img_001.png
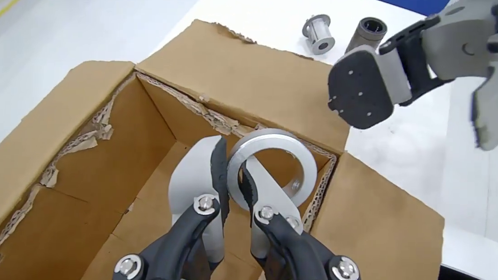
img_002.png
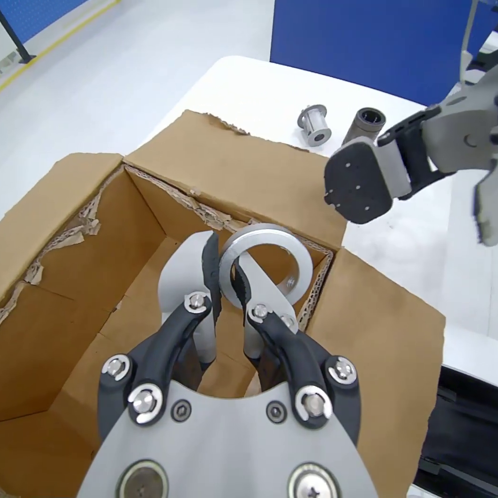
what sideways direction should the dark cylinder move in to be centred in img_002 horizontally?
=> left
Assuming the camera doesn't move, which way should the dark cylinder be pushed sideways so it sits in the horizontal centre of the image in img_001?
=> left
